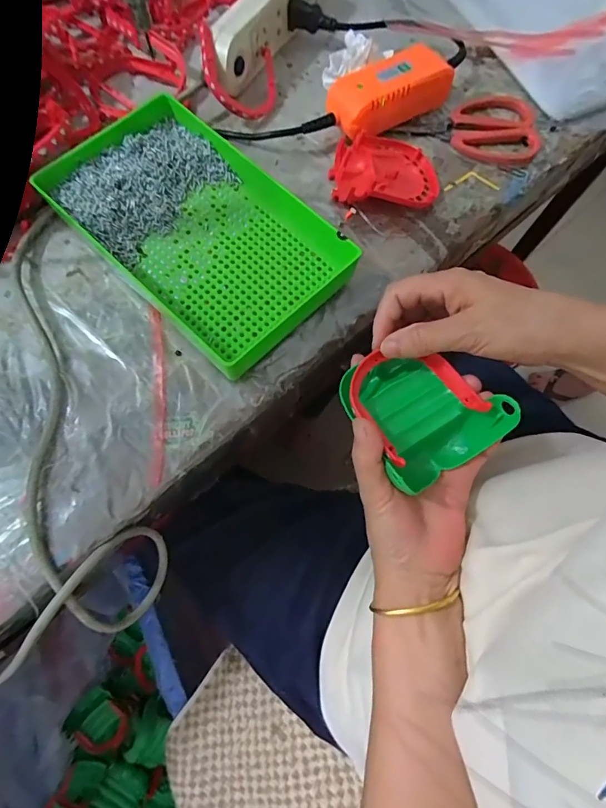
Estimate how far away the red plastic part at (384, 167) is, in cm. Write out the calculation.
Endpoints: (329, 171), (438, 178)
Real size ≈ 10.4 cm
Apparent size = √((438 - 329)² + (178 - 171)²) = 109 px
Focal length ≈ 420 px
Depth = focal length · real size / apparent size = 420 · 10.4 / 109 = 40.1 cm
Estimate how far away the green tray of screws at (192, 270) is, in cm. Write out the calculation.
Endpoints: (102, 132), (303, 322)
Real size ≈ 23.7 cm
Apparent size = √((303 - 102)² + (322 - 132)²) = 277 px
Depth = focal length · real size / apparent size = 420 · 23.7 / 277 = 35.9 cm
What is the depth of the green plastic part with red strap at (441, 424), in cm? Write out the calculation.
Endpoints: (390, 481), (515, 400)
Real size ≈ 10.4 cm
Apparent size = √((515 - 390)² + (481 - 400)²) = 149 px
Depth = focal length · real size / apparent size = 420 · 10.4 / 149 = 29.3 cm
